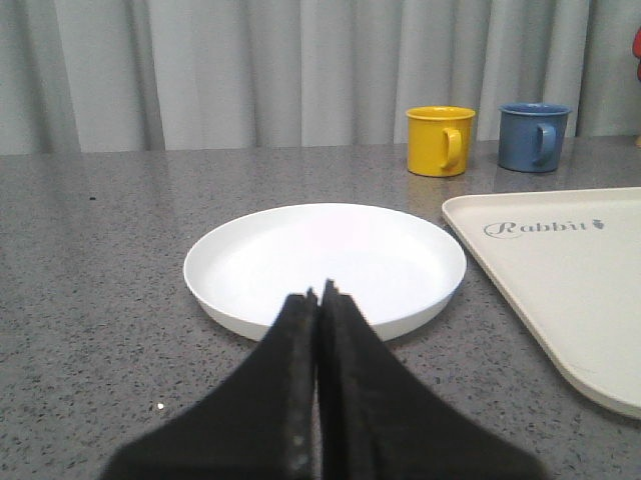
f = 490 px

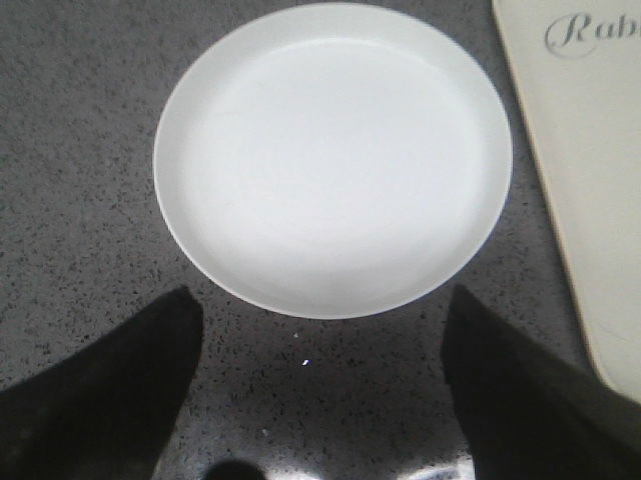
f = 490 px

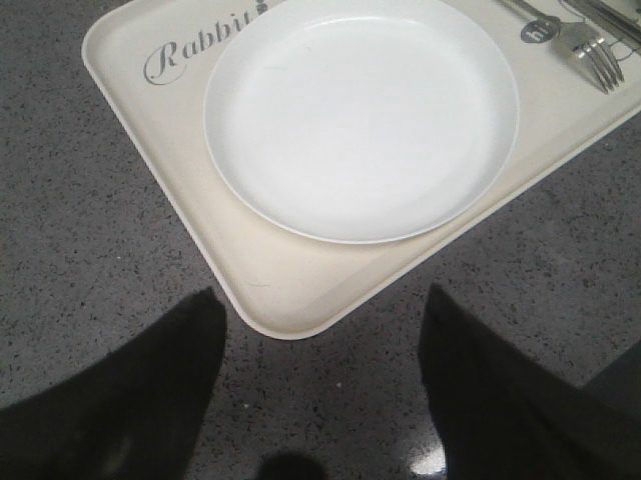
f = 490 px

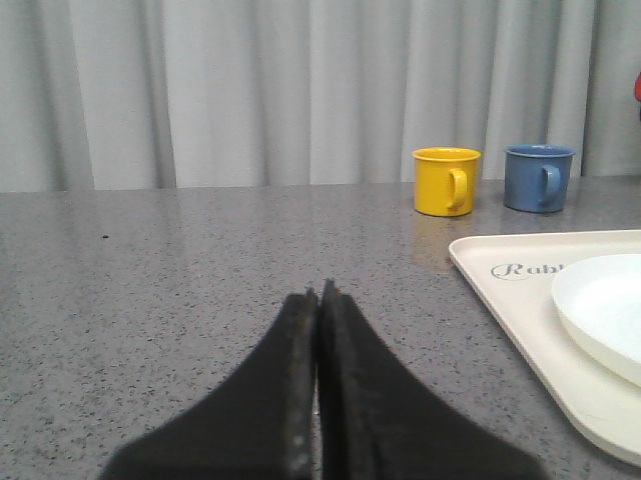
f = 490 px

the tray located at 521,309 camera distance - 0.343 m
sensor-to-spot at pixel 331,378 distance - 0.093 m
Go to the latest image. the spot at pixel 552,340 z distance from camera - 0.305 m
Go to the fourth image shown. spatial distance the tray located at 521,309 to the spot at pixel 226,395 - 0.312 m
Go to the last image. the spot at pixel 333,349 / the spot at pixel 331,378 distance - 0.006 m
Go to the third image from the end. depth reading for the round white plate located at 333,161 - 0.270 m
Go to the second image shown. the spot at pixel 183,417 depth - 0.228 m
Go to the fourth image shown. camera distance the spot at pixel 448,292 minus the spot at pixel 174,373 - 0.089 m
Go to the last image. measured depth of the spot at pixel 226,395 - 0.073 m
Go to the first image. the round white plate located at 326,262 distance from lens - 0.359 m
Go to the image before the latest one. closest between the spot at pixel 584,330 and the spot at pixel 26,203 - The spot at pixel 584,330
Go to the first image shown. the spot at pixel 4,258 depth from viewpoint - 0.385 m
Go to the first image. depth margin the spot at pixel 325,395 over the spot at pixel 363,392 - 0.024 m
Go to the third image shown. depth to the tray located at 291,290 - 0.264 m
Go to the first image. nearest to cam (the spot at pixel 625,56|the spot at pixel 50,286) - The spot at pixel 50,286
